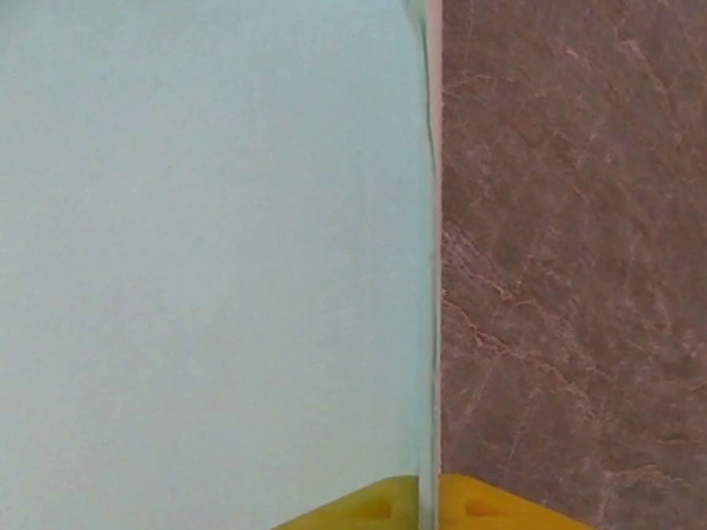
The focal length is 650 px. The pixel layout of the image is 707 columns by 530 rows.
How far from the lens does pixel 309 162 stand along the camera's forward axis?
146 mm

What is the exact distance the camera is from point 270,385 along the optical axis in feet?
0.47

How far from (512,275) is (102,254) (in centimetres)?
13.5

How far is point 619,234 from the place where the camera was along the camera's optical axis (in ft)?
0.85

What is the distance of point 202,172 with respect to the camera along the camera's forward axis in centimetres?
14.9

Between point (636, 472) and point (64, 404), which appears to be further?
point (636, 472)

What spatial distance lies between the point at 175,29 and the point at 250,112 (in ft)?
0.09

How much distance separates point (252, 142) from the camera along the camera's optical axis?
5.86 inches

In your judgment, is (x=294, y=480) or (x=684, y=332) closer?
(x=294, y=480)

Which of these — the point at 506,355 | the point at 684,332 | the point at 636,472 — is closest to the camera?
the point at 506,355

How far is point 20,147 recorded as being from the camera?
152 mm

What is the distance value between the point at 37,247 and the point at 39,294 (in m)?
0.01

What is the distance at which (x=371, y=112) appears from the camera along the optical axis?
14.5 cm

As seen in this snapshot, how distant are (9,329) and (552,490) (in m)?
0.18

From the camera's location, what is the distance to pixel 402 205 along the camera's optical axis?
0.457ft

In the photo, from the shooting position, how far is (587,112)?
0.25m

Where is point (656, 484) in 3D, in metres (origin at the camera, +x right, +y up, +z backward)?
(0.127, -0.092, -0.260)

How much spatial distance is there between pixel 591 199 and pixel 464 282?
0.07m

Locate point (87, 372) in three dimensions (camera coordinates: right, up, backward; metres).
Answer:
(-0.056, -0.023, -0.147)

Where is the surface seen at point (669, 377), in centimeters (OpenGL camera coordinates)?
(13.8, -4.9, -27.0)

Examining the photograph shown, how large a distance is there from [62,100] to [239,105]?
0.04 m

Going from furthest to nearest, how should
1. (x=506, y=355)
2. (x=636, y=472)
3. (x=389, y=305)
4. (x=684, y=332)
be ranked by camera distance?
(x=684, y=332) → (x=636, y=472) → (x=506, y=355) → (x=389, y=305)

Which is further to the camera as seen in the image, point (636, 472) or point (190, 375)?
point (636, 472)
